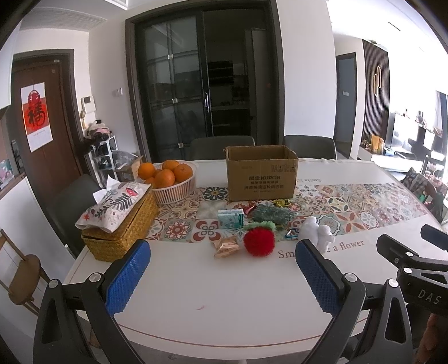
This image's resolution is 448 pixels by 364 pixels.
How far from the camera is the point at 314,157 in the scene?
0.96 meters

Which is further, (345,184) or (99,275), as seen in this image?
(345,184)

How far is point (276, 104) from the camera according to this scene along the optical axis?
5.358 feet

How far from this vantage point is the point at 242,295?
0.31 meters

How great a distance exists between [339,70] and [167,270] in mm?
4407

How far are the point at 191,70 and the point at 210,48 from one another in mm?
351

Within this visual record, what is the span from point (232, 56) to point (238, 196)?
169.3 cm

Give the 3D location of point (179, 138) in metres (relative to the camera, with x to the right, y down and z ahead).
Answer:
(-0.498, -0.491, 1.878)

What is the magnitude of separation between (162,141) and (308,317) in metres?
2.01

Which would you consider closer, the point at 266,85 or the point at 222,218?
the point at 222,218

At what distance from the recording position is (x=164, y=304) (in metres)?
0.29

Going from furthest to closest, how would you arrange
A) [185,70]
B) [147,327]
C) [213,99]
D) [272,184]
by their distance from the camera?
[213,99] > [185,70] > [272,184] > [147,327]

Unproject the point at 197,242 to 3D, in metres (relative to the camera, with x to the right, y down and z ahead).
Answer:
(-0.072, 0.164, 0.455)

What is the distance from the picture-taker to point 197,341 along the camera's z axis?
22.1 cm

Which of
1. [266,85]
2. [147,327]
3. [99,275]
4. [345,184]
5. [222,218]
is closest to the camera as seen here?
[99,275]

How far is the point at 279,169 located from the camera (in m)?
0.54

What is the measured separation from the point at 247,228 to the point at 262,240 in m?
0.05

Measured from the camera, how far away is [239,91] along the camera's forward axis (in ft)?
5.90

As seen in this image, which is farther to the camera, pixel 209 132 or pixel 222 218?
pixel 209 132

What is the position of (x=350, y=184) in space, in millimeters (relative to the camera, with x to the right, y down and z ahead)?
(582, 5, 655)

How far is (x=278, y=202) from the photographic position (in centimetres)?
55.9

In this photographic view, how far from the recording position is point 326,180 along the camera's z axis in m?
0.71

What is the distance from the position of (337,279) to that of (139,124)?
2.03 meters
